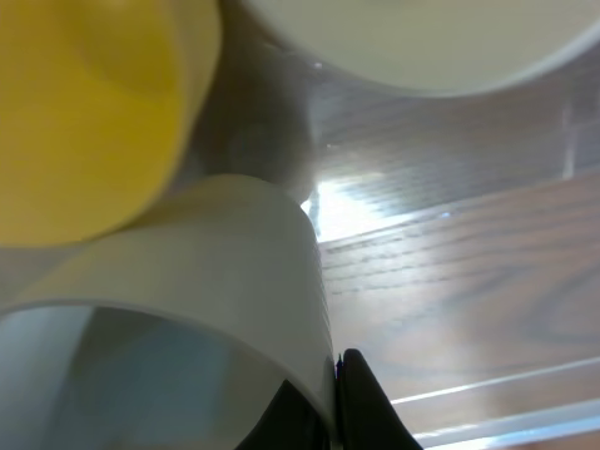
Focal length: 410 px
farther of the spot at pixel x=413, y=384 and the spot at pixel x=519, y=278	The spot at pixel x=413, y=384.
3D distance between the spot at pixel x=519, y=278 and the spot at pixel x=321, y=83	5.4 inches.
the spot at pixel x=233, y=416 distance from the spot at pixel x=415, y=263	4.4 inches.
sensor-to-spot at pixel x=321, y=83 distance	6.1 inches.
farthest of the spot at pixel x=366, y=424 and the spot at pixel x=233, y=416	The spot at pixel x=233, y=416.
